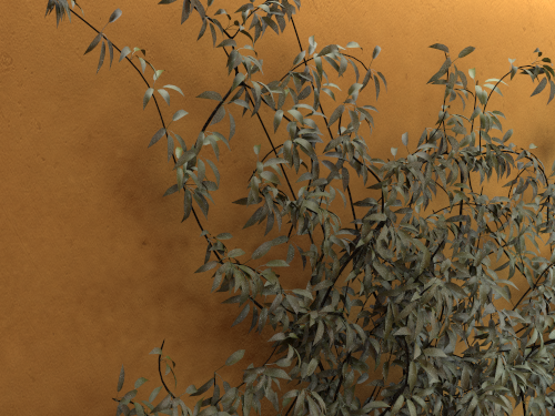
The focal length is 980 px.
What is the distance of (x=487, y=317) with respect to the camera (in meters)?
3.69

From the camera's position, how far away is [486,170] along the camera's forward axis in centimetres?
332

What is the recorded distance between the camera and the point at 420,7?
11.4ft

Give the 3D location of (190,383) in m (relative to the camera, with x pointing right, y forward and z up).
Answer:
(-0.26, 2.96, -0.53)

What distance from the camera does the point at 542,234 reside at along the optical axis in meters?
3.86

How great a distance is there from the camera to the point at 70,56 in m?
2.74

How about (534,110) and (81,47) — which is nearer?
(81,47)

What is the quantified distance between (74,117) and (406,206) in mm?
1260

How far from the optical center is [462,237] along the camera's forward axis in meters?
3.28

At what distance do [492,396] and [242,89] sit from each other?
3.84 feet

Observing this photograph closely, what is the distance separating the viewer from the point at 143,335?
287 centimetres

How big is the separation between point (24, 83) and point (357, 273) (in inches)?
45.2

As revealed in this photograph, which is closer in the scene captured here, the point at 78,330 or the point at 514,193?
the point at 78,330

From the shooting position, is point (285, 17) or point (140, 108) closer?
point (140, 108)

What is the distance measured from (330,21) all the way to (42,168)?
110 cm

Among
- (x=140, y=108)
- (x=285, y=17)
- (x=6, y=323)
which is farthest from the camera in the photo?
(x=285, y=17)

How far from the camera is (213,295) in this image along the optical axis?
3007 mm

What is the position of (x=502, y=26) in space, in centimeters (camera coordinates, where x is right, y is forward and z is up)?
(85, 371, 69)

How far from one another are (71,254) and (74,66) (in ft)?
1.71

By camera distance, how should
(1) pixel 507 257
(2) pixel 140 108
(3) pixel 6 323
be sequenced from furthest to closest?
(1) pixel 507 257 → (2) pixel 140 108 → (3) pixel 6 323

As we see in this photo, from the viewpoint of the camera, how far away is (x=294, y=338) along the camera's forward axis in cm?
296

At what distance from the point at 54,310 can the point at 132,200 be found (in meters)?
0.38

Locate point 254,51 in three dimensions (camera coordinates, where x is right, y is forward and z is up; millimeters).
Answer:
(-66, 2867, 454)
